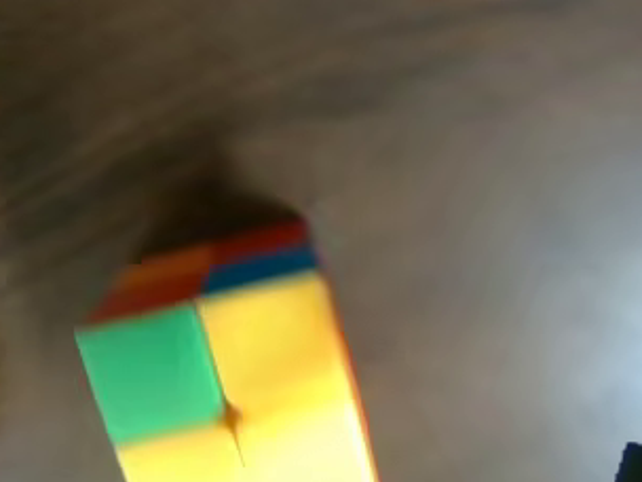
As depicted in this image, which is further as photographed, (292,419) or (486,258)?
(486,258)

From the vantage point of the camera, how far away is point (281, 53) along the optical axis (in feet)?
0.542

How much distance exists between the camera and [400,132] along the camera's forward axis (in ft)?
0.561

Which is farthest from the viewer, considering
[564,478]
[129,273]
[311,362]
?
[564,478]

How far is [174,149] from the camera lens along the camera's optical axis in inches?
6.65

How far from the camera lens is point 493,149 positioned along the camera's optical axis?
17.3cm

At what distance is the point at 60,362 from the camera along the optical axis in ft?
0.592

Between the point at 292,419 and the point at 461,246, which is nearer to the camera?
the point at 292,419

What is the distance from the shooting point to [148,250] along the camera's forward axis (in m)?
0.175

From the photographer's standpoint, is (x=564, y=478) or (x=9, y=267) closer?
(x=9, y=267)

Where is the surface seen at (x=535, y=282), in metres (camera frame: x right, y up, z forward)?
(0.055, -0.011, 0.182)

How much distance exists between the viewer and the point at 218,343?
0.129m

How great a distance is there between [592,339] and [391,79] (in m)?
0.087

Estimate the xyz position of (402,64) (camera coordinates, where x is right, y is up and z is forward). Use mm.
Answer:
(19, 43, 167)

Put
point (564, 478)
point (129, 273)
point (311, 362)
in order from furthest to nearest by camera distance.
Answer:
point (564, 478) → point (129, 273) → point (311, 362)

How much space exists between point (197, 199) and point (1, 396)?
7.8 centimetres

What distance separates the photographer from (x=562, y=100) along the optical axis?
0.171 meters

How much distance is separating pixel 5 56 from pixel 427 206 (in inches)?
4.37

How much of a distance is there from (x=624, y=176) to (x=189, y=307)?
0.377 feet

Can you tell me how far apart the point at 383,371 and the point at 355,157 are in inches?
2.27

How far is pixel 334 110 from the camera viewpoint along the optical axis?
0.554 feet

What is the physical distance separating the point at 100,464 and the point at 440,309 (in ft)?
0.338

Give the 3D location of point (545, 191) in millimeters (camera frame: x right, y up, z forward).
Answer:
(56, 13, 176)
